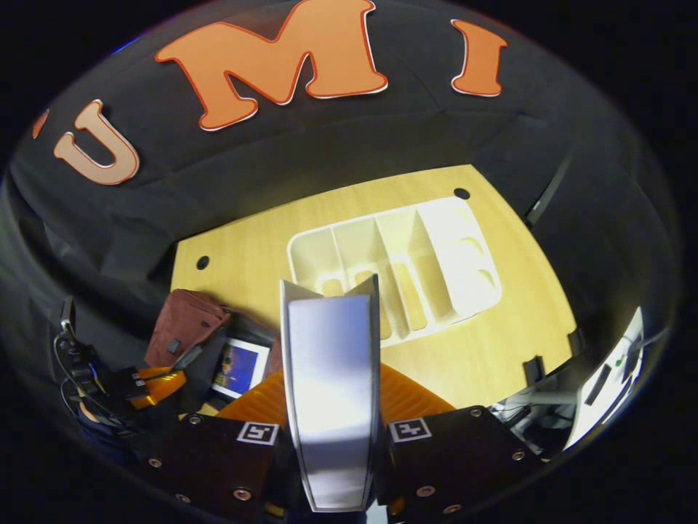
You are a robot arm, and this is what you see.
Q: distance pixel (175,260) and pixel (348,211)
Report lengths in centimetres. Format: JSON
A: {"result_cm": 65}
Q: Could you estimate how far pixel (175,260) is from the camera (centimetres)? Format: JSON
A: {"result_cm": 69}
Q: Guess how far pixel (279,207) is from the lens. Report lengths in centimetres. Format: JSON
A: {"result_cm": 71}
Q: So how far away from us is pixel (271,431) in this picture (centimetres)? Format: JSON
A: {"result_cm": 6}
Q: the depth at pixel (342,207) (centimetres)? Format: JSON
A: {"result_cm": 67}
Q: If I drew a straight line from pixel (385,327) to pixel (342,207), how long would it be (centimetres)? Format: JSON
A: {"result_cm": 40}
Q: If I'm looking through this camera, how far away is pixel (385,327) (centimetres)? Format: JSON
A: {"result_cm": 50}
